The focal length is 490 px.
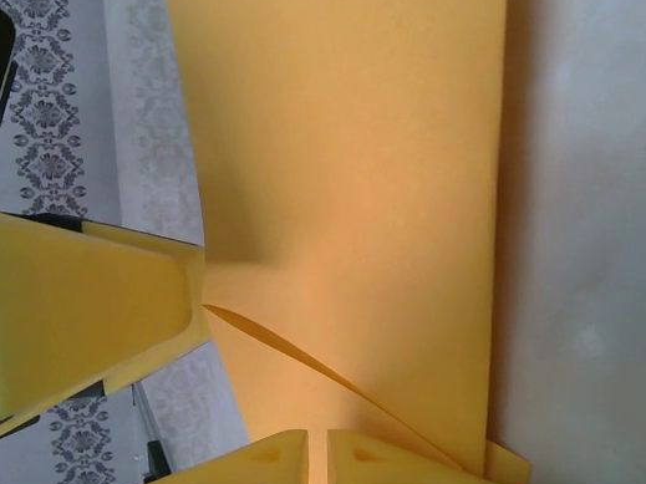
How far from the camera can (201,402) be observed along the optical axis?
24.8 centimetres

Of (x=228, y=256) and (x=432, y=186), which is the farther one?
(x=228, y=256)

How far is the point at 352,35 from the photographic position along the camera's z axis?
0.286ft

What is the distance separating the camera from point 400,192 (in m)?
0.082

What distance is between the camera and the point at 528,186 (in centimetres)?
6.3

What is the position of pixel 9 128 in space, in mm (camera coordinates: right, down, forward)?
(-348, -126, 542)

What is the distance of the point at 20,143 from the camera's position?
54.7cm

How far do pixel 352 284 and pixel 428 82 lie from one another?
3.9cm

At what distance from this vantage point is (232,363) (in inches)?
5.25

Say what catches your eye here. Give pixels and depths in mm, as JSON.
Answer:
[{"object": "paper", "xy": [356, 188], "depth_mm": 91}]

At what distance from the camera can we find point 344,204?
0.094 meters

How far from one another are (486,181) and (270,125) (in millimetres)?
54

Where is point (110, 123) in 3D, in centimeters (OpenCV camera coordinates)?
(-24.8, -13.7, 57.2)

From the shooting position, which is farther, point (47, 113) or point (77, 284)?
point (47, 113)

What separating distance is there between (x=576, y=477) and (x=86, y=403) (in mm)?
649

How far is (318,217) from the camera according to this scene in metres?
0.100

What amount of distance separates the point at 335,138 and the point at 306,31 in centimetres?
2.2

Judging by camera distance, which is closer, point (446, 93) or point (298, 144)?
point (446, 93)
